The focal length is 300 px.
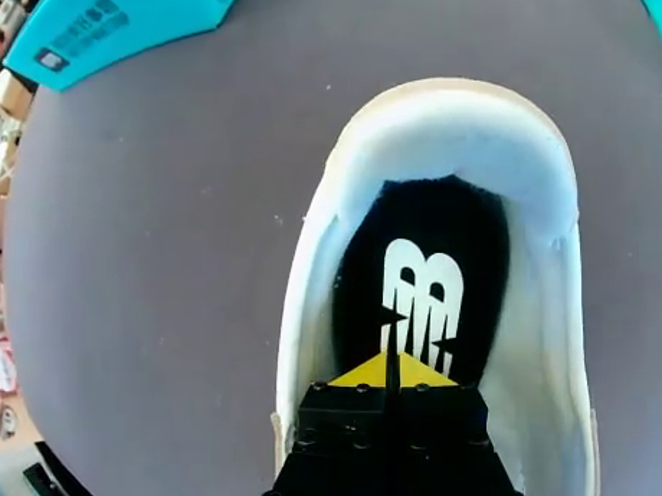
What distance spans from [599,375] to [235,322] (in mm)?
232

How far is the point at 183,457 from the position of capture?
0.627 feet

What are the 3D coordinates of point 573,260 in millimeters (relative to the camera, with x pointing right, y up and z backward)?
(58, -3, -56)

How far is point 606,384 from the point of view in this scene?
0.391ft

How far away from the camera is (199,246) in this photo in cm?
18.4

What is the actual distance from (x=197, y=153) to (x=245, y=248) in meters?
0.077

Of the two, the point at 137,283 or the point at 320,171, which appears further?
the point at 137,283

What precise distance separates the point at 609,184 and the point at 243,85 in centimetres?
25.0

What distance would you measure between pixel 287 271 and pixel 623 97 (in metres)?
0.263

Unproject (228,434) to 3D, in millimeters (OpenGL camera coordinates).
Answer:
(-80, -130, -179)

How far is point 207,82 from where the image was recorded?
0.627ft

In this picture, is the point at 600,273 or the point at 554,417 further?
the point at 600,273

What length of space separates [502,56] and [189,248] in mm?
238

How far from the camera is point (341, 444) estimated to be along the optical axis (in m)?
0.064

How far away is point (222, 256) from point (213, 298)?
0.088 feet

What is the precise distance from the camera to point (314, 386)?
8.2 cm

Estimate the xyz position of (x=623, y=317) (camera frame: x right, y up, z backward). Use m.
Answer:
(0.178, -0.046, -0.119)

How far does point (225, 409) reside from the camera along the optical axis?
0.179 meters

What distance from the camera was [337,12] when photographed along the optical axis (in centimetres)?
17.0

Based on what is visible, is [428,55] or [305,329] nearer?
[305,329]

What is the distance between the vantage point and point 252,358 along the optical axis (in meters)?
0.173
